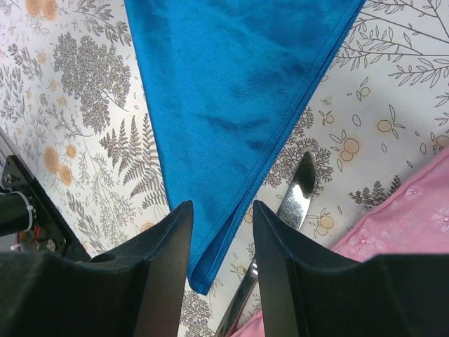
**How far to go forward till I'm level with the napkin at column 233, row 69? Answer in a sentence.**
The approach-axis offset between the TCP and the napkin at column 233, row 69 is 13.3 cm.

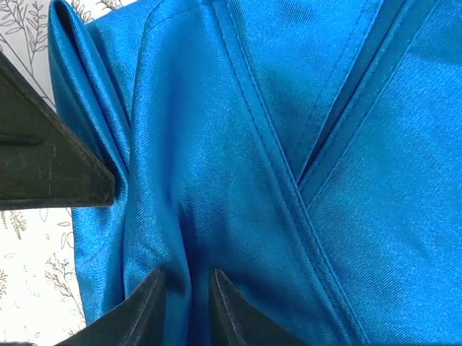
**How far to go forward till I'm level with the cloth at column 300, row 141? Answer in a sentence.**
The approach-axis offset between the TCP and the cloth at column 300, row 141 is 3.1 cm.

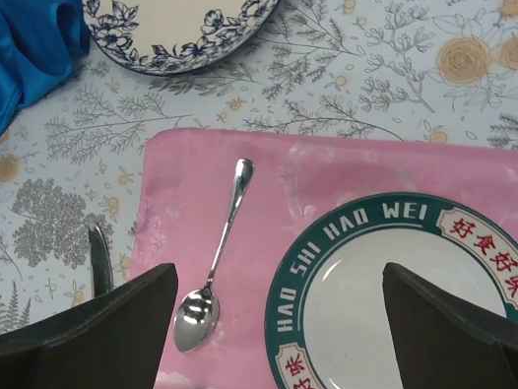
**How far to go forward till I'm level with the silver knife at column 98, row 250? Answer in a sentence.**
The approach-axis offset between the TCP and the silver knife at column 98, row 250 is 13.5 cm.

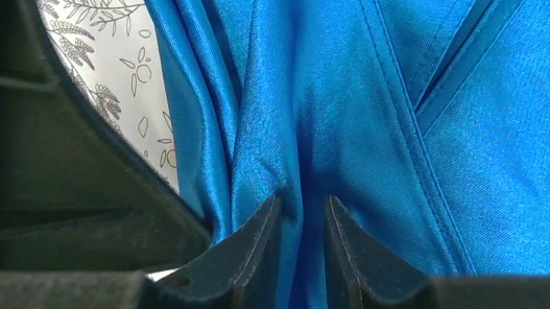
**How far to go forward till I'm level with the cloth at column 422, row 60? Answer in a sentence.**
The approach-axis offset between the TCP and the cloth at column 422, row 60 is 3.2 cm.

